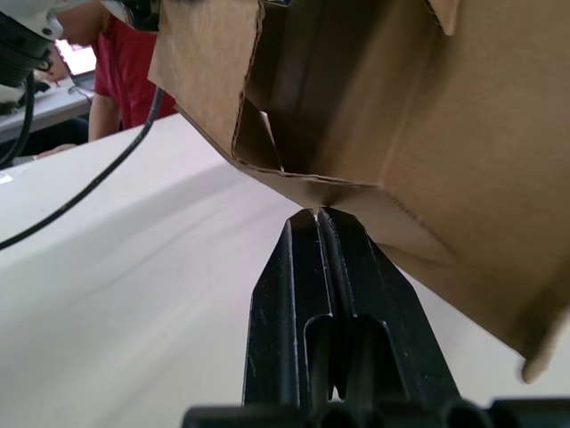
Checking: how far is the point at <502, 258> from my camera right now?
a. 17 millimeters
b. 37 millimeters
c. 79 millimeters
c

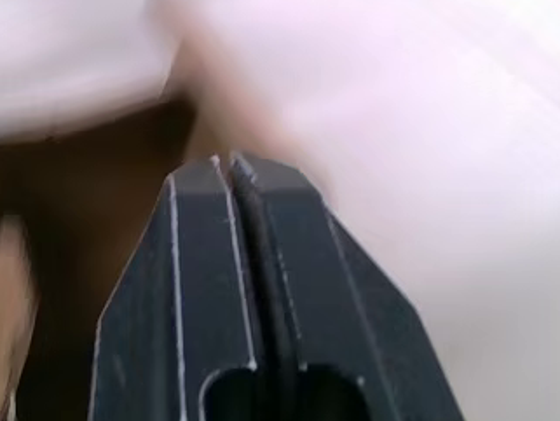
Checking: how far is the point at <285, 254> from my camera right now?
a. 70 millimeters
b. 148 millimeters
a

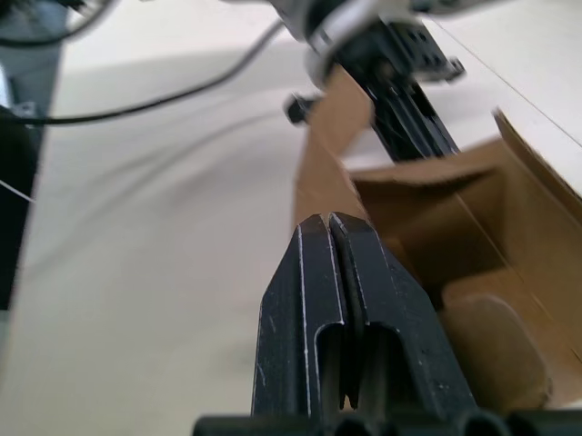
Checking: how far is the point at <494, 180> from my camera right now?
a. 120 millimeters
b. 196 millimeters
a

